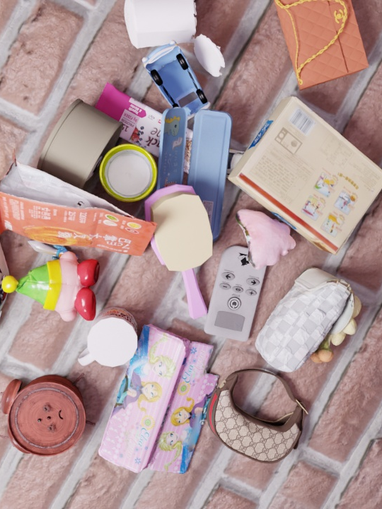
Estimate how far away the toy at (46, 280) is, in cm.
99.5
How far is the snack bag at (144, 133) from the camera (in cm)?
101.1
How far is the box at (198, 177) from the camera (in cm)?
99.4
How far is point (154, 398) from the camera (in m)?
1.01
